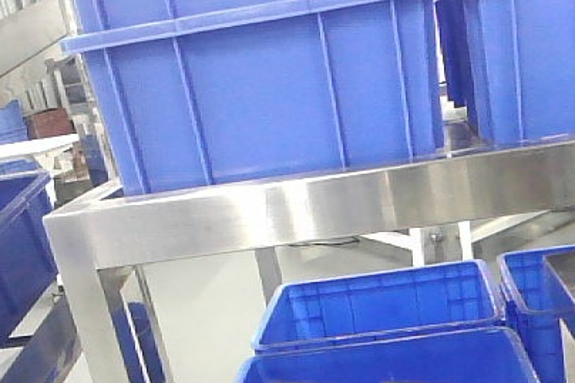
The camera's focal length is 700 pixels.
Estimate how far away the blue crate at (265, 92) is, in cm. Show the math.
Real size: about 31.6 cm
Opposite edges: (105, 118), (436, 65)
Size in pixels = sqrt((436 - 105)^2 + (118 - 65)^2) = 335 px
Depth = focal length * real size / size in pixels = 700 * 31.6 / 335 = 66.0 cm
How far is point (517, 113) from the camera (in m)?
0.664
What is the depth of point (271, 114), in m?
0.661
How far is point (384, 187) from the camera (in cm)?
63.2
